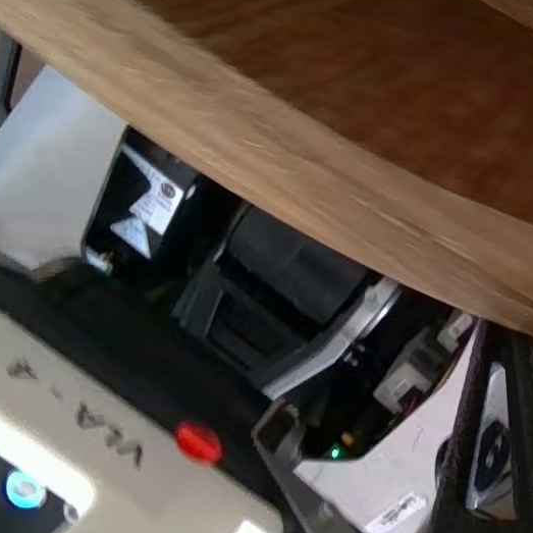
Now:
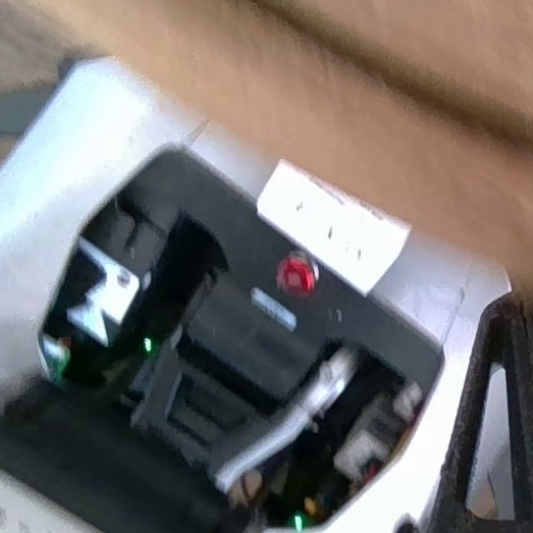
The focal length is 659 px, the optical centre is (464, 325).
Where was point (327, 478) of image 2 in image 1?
[364, 416]
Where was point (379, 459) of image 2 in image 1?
[420, 390]
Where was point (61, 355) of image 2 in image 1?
[105, 267]
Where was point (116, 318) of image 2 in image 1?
[159, 231]
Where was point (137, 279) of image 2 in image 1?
[180, 191]
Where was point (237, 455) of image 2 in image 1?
[277, 377]
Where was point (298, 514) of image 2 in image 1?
[335, 447]
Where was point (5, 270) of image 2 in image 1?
[49, 173]
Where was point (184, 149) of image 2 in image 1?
hidden
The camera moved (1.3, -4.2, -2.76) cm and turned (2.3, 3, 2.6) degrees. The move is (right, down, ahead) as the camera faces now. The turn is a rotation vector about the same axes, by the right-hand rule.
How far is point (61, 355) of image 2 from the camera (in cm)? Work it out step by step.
In image 1: (105, 267)
Lens distortion: small
With the camera's turn undone = (105, 267) rotated by (-2.3, -3, -2.6) degrees = (58, 310)
Shift in y = 310 - 355 = -45 px
Pixels from centre = 310 - 325 = -15 px
Depth = (focal length * move down - pixels from centre * move ahead) / shift = (659 * (-4.2) - (-15) * (-2.76)) / (-45) = (-2767.8 - 41.4) / (-45) = -2809.2 / (-45) = 62.4 cm
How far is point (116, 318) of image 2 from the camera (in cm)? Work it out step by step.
In image 1: (159, 231)
Lens distortion: small
With the camera's turn undone = (159, 231) rotated by (-2.3, -3, -2.6) degrees = (114, 271)
Shift in y = 271 - 318 = -47 px
Pixels from centre = 271 - 325 = -54 px
Depth = (focal length * move down - pixels from centre * move ahead) / shift = (659 * (-4.2) - (-54) * (-2.76)) / (-47) = (-2767.8 - 149.04) / (-47) = -2916.84 / (-47) = 62.1 cm
